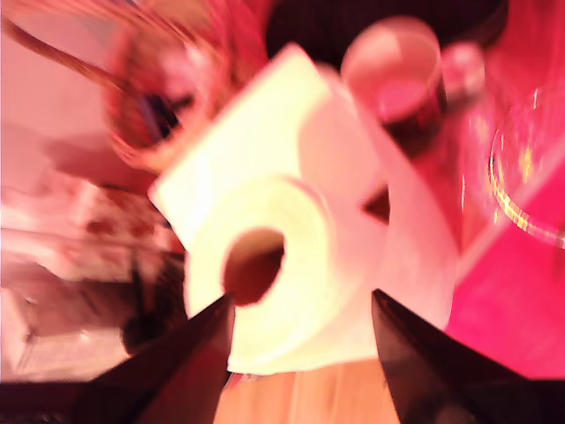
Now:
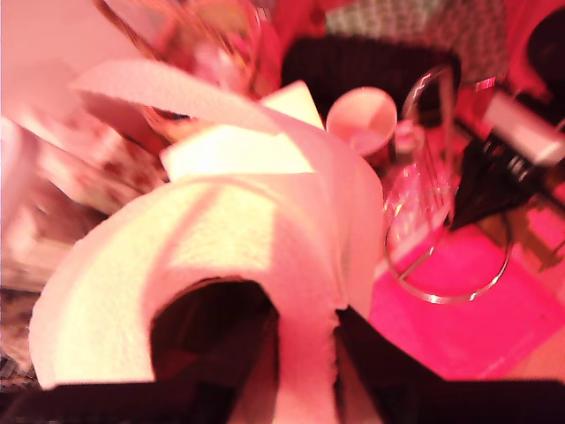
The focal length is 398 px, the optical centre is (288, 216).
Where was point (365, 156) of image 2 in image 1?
[407, 117]
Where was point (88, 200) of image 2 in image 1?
[83, 273]
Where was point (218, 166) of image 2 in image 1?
[220, 188]
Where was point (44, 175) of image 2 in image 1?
[24, 258]
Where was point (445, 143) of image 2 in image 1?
[513, 65]
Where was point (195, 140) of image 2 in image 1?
[183, 163]
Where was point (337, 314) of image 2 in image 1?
on the gripper
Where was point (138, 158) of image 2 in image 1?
[128, 205]
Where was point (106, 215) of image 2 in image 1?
[112, 283]
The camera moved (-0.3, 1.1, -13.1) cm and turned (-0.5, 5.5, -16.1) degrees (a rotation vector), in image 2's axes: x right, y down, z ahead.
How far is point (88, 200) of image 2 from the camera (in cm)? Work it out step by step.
Same point in image 1: (83, 273)
Lens distortion: small
With the camera's turn undone = (83, 273) rotated by (0.5, -5.5, 16.1) degrees = (25, 205)
Disparity in x = 25 - 88 = -63 px
Pixels from centre = 25 - 288 = -263 px
Depth = (focal length * move right - pixels from centre * move ahead) / disparity = (398 * (-0.3) - (-263) * (-13.1)) / (-63) = (-119.4 - 3445.3) / (-63) = -3564.7 / (-63) = 56.6 cm
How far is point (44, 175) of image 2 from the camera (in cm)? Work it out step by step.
Same point in image 1: (24, 258)
Lens distortion: small
With the camera's turn undone = (24, 258) rotated by (0.5, -5.5, 16.1) degrees = (-35, 172)
Disparity in x = -35 - 44 = -79 px
Pixels from centre = -35 - 288 = -323 px
Depth = (focal length * move right - pixels from centre * move ahead) / disparity = (398 * (-0.3) - (-323) * (-13.1)) / (-79) = (-119.4 - 4231.3) / (-79) = -4350.7 / (-79) = 55.1 cm
